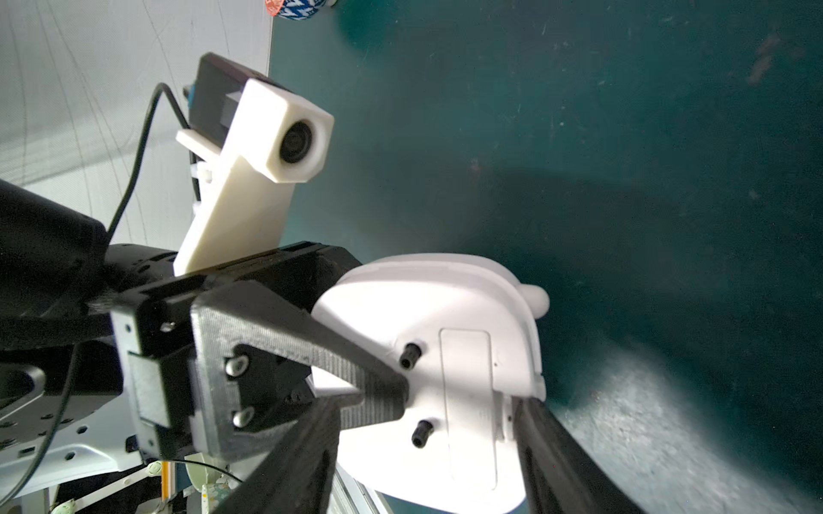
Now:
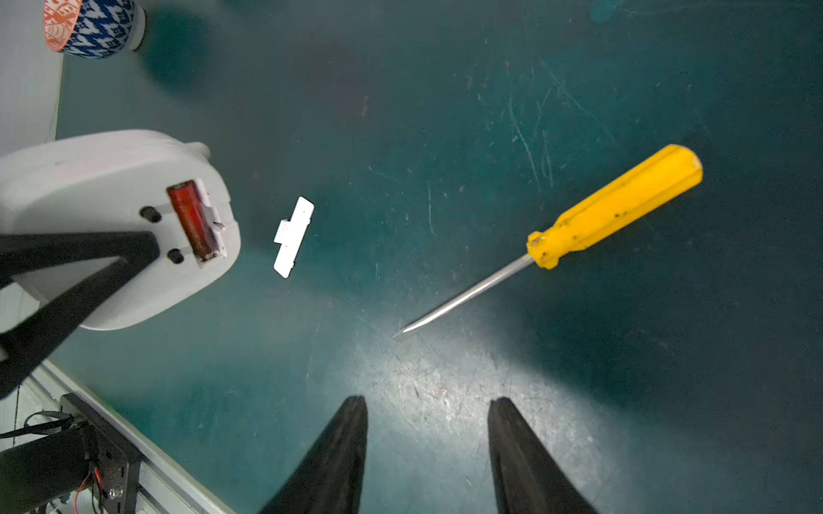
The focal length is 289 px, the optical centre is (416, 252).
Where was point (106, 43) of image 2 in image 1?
[312, 1]
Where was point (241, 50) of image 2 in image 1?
out of view
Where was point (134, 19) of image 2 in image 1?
out of view
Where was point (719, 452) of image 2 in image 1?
out of view
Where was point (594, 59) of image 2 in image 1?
out of view
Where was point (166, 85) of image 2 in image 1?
[365, 44]
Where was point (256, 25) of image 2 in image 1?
out of view
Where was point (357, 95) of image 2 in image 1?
[748, 38]
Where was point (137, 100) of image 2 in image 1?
[333, 63]
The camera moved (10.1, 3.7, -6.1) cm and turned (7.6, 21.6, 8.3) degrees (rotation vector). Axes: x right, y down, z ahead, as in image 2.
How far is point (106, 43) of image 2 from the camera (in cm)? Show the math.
In image 1: (312, 1)
Lens distortion: small, but non-square pixels can throw off triangulation
Estimated depth ~ 30.3 cm
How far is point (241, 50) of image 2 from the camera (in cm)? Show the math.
In image 1: out of view, so can't triangulate
Estimated depth ~ 26.2 cm
